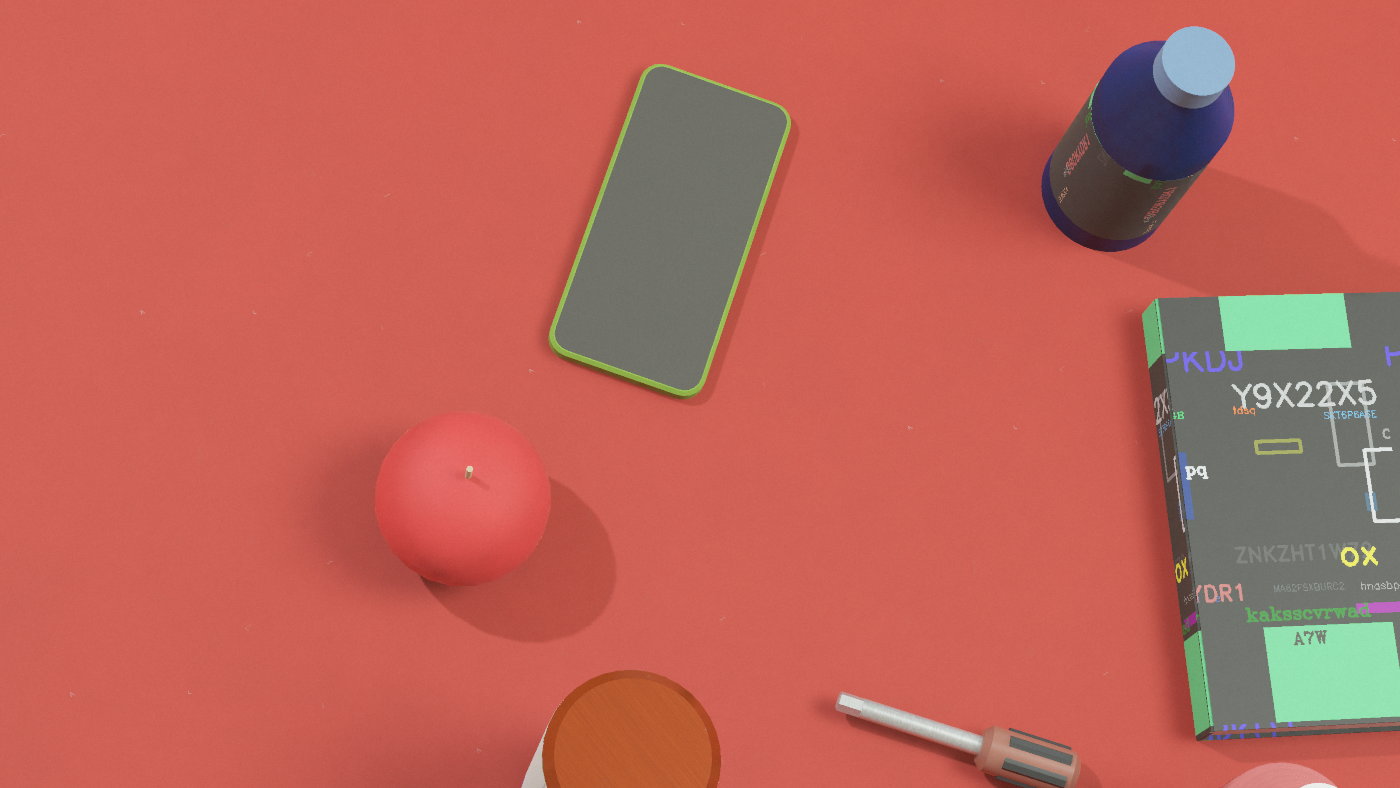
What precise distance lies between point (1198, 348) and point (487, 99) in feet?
1.068

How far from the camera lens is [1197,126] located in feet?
3.875

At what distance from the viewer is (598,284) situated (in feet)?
4.066

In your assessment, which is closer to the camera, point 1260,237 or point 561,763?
point 561,763

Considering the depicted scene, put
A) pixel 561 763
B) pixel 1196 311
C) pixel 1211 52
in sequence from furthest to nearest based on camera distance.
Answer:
pixel 1196 311 > pixel 1211 52 > pixel 561 763

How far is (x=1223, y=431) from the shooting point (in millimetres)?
1244

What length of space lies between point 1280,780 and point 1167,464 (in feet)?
0.588

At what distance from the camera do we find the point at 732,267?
1250 mm

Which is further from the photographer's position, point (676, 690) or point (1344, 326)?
point (1344, 326)

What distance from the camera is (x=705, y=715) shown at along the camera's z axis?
3.525 ft

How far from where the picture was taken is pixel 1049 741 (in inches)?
47.21

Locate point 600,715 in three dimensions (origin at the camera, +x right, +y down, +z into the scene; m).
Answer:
(-0.036, 0.117, 1.066)

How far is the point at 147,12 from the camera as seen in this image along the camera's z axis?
1.258 metres

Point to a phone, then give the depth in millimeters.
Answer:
[670,232], 1251 millimeters

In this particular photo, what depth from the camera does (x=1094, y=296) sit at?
4.194ft

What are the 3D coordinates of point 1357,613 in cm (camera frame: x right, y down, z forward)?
(27.7, 9.2, 122.7)

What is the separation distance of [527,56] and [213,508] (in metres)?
0.244

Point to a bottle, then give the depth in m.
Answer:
(1141, 140), 1.188 m

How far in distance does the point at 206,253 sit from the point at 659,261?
0.628 feet
